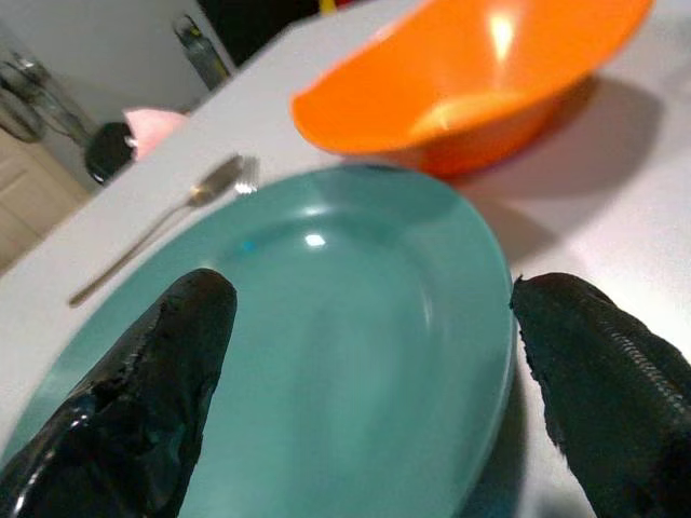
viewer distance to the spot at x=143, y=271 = 0.253m.
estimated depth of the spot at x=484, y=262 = 0.155m.
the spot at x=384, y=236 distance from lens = 0.194m.
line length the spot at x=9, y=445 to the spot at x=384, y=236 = 0.201m.
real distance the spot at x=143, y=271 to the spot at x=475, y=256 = 0.191m.
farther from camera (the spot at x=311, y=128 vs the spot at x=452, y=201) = The spot at x=311, y=128.
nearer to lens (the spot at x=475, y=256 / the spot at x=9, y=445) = The spot at x=475, y=256.
